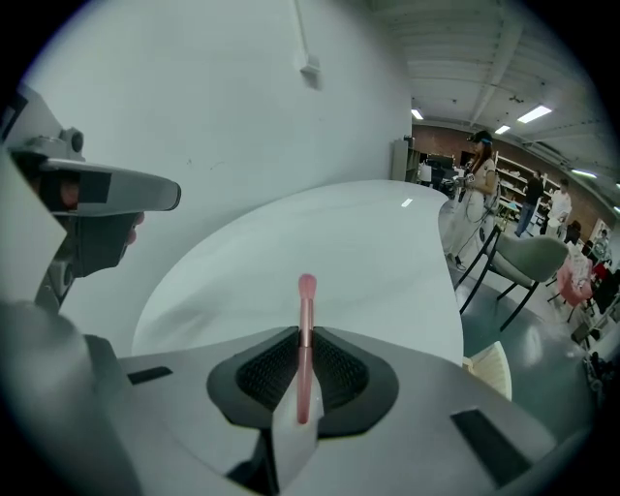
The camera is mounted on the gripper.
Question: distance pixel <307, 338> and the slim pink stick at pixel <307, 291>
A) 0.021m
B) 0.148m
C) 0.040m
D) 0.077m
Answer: C)

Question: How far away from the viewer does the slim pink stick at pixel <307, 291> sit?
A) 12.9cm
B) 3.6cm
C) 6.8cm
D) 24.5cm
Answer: A)

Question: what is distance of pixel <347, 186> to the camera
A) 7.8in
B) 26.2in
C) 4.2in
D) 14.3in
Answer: B)

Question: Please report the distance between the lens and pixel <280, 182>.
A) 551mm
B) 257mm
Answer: A)

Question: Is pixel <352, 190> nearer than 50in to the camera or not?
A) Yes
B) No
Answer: A)

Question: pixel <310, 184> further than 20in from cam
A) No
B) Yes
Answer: B)

